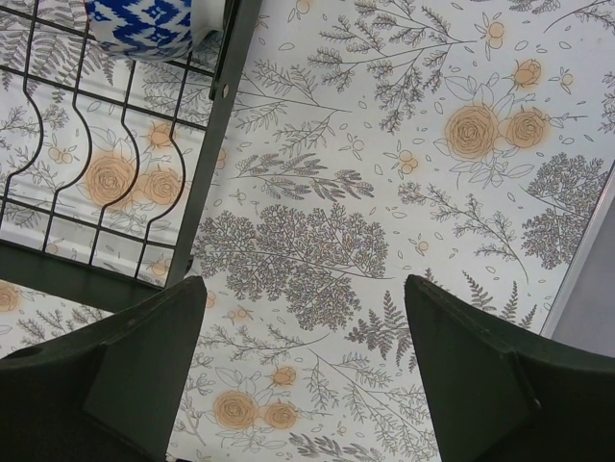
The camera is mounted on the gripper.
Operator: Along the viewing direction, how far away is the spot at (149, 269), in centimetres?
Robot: about 30.9 centimetres
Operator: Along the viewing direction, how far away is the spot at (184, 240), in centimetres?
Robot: about 24.7 centimetres
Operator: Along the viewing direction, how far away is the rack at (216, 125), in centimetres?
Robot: about 23.2 centimetres
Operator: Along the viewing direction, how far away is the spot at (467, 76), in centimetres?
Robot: about 27.4 centimetres
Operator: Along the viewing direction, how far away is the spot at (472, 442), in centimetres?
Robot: about 8.9 centimetres
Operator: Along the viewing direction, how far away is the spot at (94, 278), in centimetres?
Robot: about 27.6 centimetres
